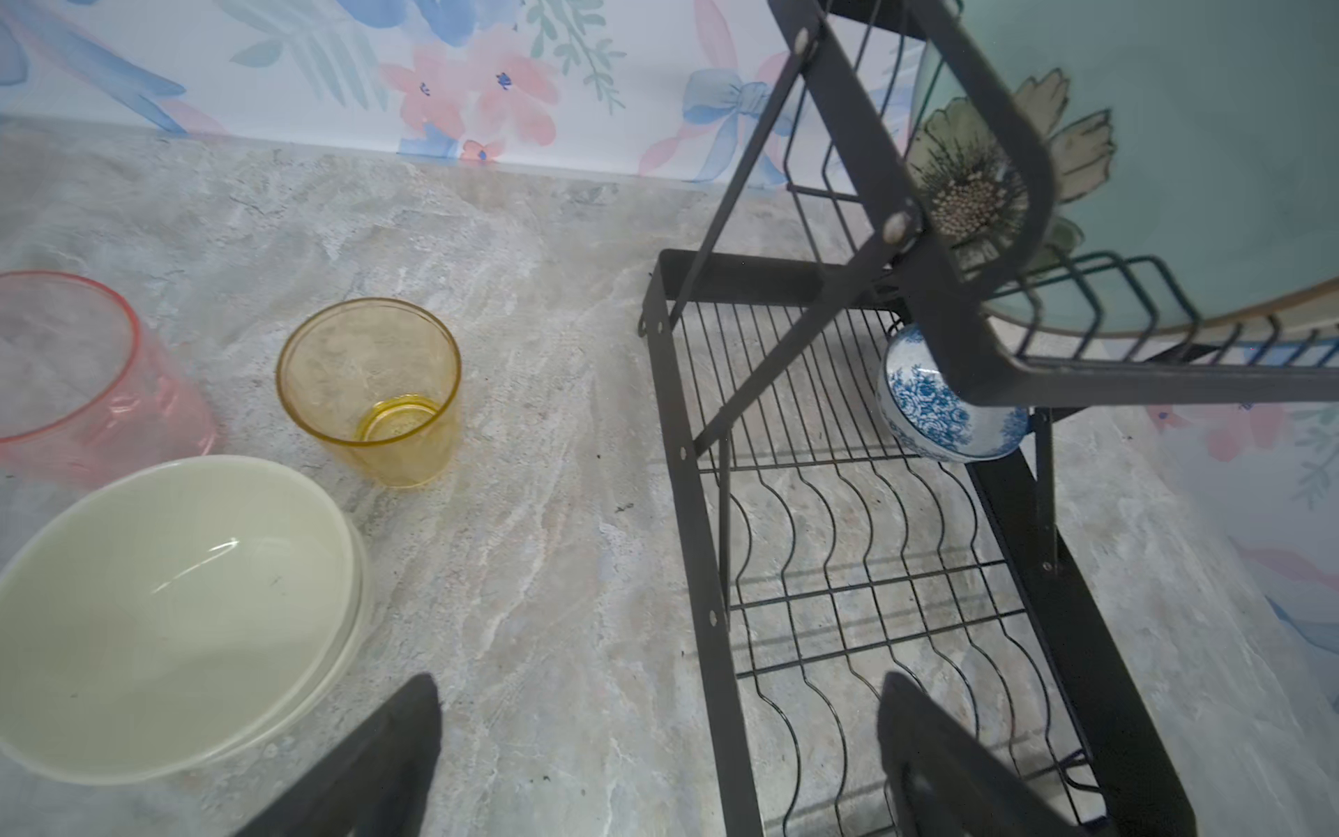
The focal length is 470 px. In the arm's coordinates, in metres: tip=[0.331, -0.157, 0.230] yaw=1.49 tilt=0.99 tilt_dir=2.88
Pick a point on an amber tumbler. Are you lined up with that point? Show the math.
Amber tumbler: at (337, 353)
Going straight down, the gripper lands at: (561, 704)
Offset right in the image ≈ -0.142 m
Offset up in the image ≈ 0.160 m
Image right, in the arm's axes = (cos(yaw), sin(yaw)) = (cos(1.49), sin(1.49)) = (0.081, 0.997)
Image up, in the arm's axes = (-sin(yaw), cos(yaw)) = (-0.997, 0.081)
Move = offset right · image right + offset up · image up = -0.142 · (0.081, 0.997) + 0.160 · (-0.997, 0.081) = (-0.171, -0.129) m
New position = tip + move = (0.331, -0.157) + (-0.171, -0.129) = (0.160, -0.286) m
Length of the move = √((-0.171)² + (-0.129)²) = 0.214 m
Lined up (within 0.02 m)? 0.214 ≥ 0.02, so no
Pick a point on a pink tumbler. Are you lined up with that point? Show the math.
Pink tumbler: at (104, 411)
Going straight down, the gripper lands at: (561, 704)
Offset right in the image ≈ -0.212 m
Offset up in the image ≈ 0.106 m
Image right, in the arm's axes = (cos(yaw), sin(yaw)) = (cos(1.49), sin(1.49)) = (0.081, 0.997)
Image up, in the arm's axes = (-sin(yaw), cos(yaw)) = (-0.997, 0.081)
Move = offset right · image right + offset up · image up = -0.212 · (0.081, 0.997) + 0.106 · (-0.997, 0.081) = (-0.123, -0.203) m
New position = tip + move = (0.331, -0.157) + (-0.123, -0.203) = (0.208, -0.360) m
Length of the move = √((-0.123)² + (-0.203)²) = 0.237 m
Lined up (within 0.02 m)? 0.237 ≥ 0.02, so no
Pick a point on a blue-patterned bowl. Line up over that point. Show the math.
Blue-patterned bowl: at (913, 379)
Going straight down, the gripper lands at: (561, 704)
Offset right in the image ≈ 0.280 m
Offset up in the image ≈ 0.229 m
Image right, in the arm's axes = (cos(yaw), sin(yaw)) = (cos(1.49), sin(1.49)) = (0.081, 0.997)
Image up, in the arm's axes = (-sin(yaw), cos(yaw)) = (-0.997, 0.081)
Move = offset right · image right + offset up · image up = 0.280 · (0.081, 0.997) + 0.229 · (-0.997, 0.081) = (-0.206, 0.298) m
New position = tip + move = (0.331, -0.157) + (-0.206, 0.298) = (0.125, 0.141) m
Length of the move = √((-0.206)² + 0.298²) = 0.362 m
Already lined up (within 0.02 m)? 0.362 ≥ 0.02, so no
